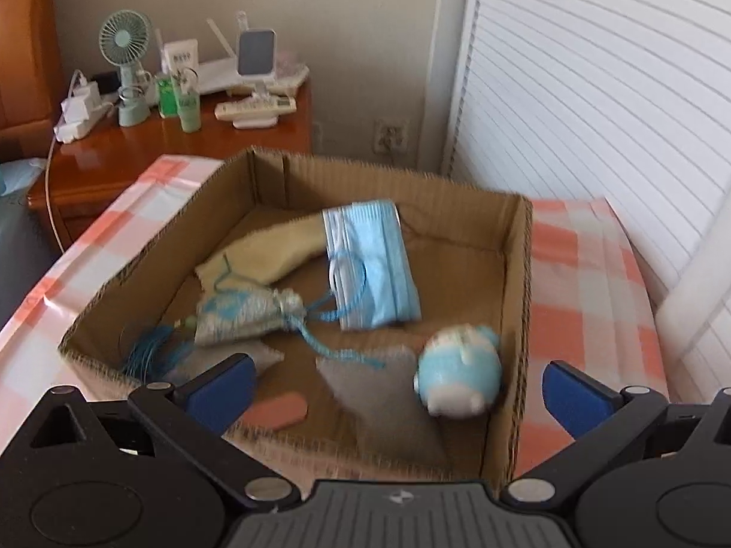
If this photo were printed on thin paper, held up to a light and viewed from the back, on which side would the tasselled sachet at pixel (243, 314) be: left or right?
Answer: right
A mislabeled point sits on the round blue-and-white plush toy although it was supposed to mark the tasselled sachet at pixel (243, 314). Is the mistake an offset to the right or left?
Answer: right
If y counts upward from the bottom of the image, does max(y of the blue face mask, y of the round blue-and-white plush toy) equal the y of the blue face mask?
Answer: yes
